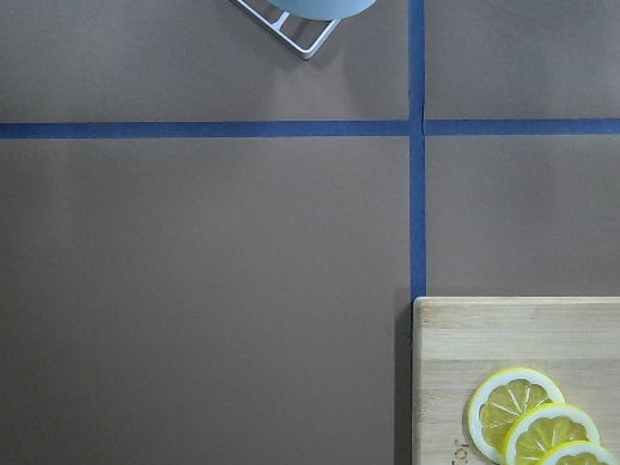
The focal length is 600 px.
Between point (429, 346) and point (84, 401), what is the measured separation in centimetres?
21.6

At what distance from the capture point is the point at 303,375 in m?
0.374

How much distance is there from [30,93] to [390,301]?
260 mm

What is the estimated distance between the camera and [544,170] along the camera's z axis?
1.229 feet

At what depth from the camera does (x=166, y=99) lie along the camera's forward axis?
372 millimetres

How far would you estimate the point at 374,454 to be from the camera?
374 mm

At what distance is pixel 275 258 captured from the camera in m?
0.373

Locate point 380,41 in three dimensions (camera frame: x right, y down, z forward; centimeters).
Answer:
(4.4, -11.9, 37.3)

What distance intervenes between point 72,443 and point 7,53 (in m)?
0.247

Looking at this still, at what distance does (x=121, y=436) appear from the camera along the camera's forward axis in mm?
373

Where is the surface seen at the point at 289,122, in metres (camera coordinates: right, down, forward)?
(-0.013, -0.069, 0.373)

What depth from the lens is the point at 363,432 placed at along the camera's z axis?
1.227 feet

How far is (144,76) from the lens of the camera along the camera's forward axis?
371mm

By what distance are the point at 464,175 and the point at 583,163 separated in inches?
2.97

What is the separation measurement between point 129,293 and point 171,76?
13.8 cm

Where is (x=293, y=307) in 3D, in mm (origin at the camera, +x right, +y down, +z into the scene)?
(-10, 47, 373)

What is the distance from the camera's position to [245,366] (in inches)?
14.69

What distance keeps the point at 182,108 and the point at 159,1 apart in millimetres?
68
